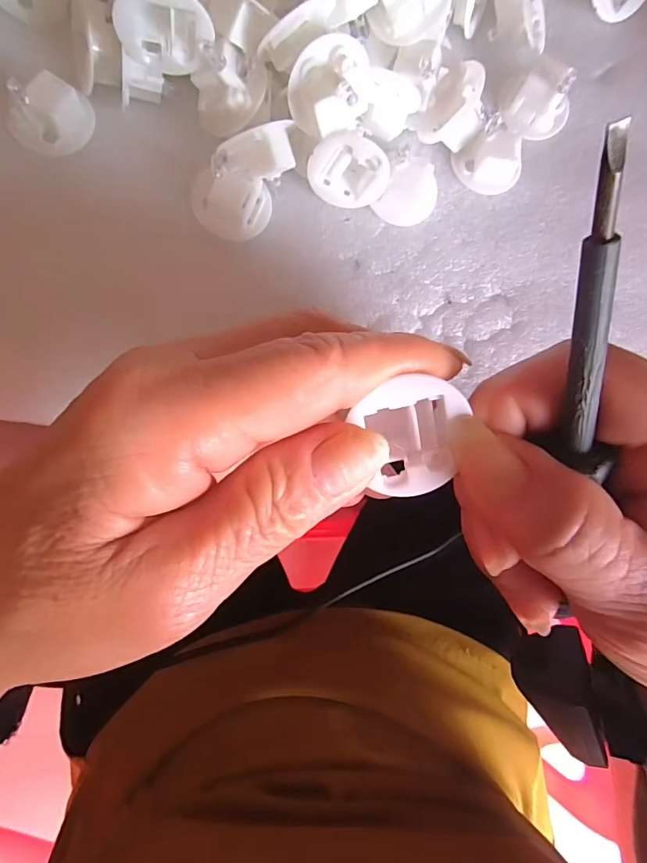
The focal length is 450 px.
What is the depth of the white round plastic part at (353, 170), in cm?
18.7
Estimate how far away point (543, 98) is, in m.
0.192
